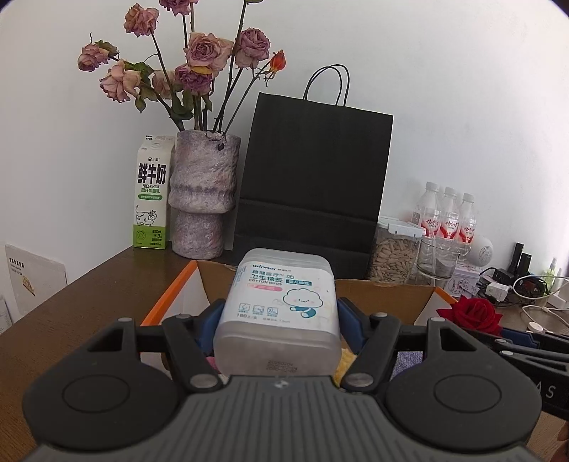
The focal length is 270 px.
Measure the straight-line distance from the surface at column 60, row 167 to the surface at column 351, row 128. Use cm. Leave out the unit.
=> 76.8
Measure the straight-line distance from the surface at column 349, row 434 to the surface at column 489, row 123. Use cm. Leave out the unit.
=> 80.3
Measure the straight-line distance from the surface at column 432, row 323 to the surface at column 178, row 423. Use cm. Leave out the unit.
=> 9.1
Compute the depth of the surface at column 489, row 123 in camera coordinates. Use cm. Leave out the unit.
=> 50.8
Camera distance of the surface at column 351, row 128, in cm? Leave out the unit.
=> 43.2
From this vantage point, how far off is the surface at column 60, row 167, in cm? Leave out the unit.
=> 54.5
